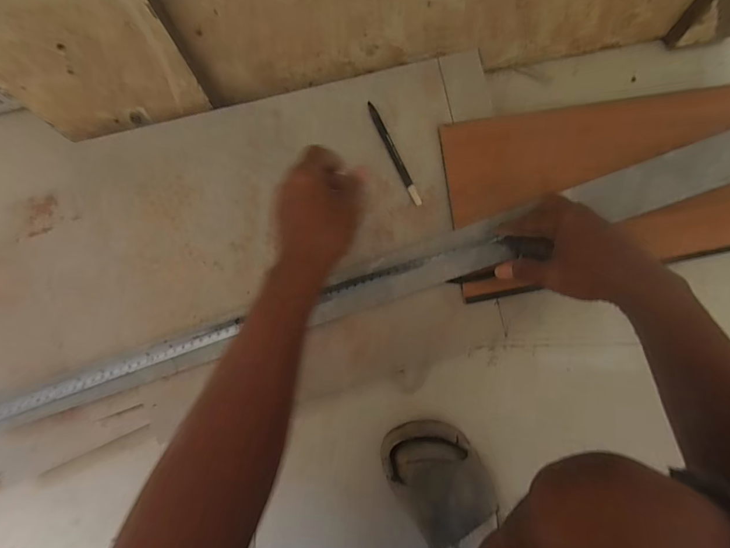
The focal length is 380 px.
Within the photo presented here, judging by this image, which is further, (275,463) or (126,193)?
(126,193)

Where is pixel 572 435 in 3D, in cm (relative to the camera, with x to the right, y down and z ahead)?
(27.3, 21.1, 48.7)

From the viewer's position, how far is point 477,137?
0.459 m

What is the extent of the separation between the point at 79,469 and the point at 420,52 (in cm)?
64.0

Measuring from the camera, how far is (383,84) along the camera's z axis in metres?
0.424

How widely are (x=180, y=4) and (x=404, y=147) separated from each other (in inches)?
9.74

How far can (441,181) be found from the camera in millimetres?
435

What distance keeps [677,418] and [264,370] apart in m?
0.332

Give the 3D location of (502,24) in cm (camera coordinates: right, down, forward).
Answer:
(15.7, -28.5, 41.2)

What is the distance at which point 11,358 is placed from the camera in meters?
0.441

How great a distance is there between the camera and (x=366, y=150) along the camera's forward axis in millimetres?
428

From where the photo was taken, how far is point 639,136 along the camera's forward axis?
1.506 ft

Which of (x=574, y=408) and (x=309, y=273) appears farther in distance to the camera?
(x=574, y=408)

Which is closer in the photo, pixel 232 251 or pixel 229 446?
pixel 229 446

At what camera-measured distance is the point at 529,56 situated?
0.465 metres

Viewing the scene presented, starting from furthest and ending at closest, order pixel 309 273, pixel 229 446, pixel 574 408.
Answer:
1. pixel 574 408
2. pixel 309 273
3. pixel 229 446

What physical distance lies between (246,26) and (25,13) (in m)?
0.167

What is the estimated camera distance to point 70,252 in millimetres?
427

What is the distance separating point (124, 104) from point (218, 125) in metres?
0.095

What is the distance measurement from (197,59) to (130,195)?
0.524ft

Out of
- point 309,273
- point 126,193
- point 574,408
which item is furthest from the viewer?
point 574,408

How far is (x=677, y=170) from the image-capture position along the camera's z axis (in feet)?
1.419

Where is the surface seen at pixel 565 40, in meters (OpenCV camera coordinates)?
(0.252, -0.294, 0.453)
